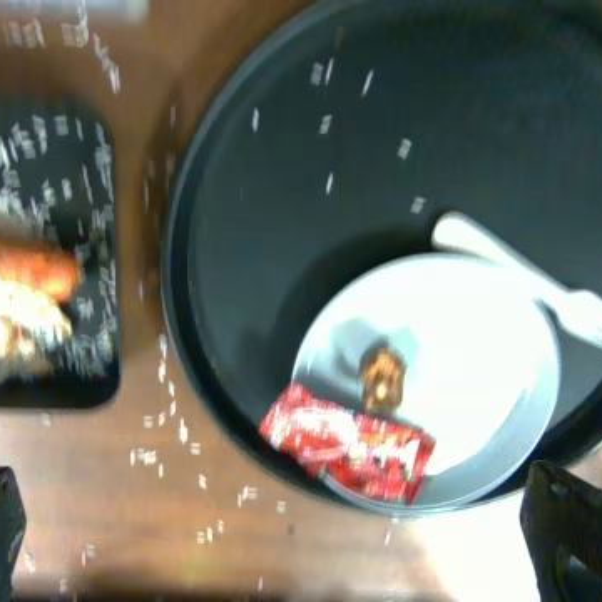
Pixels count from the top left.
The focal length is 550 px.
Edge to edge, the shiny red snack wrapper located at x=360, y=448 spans 4.9 cm.
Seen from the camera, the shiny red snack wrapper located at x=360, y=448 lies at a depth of 37.9 cm.
